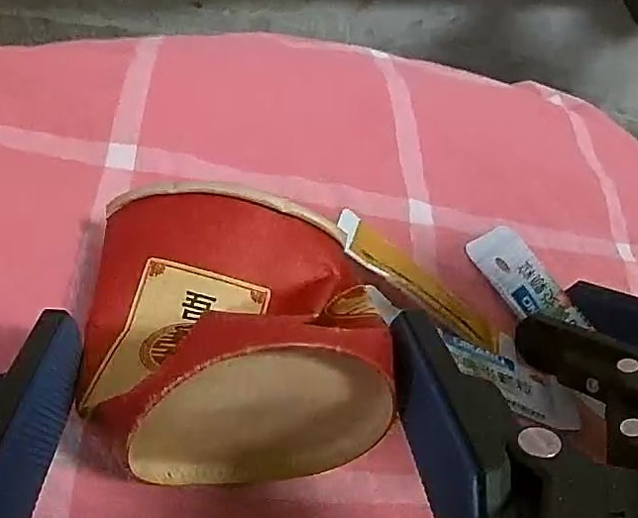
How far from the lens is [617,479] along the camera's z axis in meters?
0.079

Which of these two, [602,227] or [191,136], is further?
[602,227]

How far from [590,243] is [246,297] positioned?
0.167m

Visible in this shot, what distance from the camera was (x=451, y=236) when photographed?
0.702ft

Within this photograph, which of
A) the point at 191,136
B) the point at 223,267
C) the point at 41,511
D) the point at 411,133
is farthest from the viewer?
the point at 411,133

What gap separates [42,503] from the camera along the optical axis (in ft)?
0.363

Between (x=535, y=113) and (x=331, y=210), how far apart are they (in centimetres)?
14.4

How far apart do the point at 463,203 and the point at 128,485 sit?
0.158 m

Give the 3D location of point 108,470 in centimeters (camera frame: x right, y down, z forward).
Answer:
(-4.4, 4.8, 12.2)

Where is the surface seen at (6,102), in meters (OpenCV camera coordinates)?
(-0.107, -0.052, 0.183)

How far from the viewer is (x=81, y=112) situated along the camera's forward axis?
192 mm

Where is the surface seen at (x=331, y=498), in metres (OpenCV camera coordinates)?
(0.004, 0.056, 0.135)

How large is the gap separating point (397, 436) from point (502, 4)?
3.650 feet

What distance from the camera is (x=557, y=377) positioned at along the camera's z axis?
0.594 feet

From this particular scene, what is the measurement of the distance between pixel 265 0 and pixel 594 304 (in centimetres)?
96.6

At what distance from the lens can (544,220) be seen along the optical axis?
23.6cm

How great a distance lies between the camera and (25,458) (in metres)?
0.081

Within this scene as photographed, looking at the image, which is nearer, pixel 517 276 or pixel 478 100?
pixel 517 276

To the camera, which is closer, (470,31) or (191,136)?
(191,136)

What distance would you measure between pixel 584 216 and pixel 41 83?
0.226m

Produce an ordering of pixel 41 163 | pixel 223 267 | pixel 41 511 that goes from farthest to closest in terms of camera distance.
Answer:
pixel 41 163, pixel 223 267, pixel 41 511

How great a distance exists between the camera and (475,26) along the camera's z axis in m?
1.106

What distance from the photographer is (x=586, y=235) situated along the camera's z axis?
24.0 cm
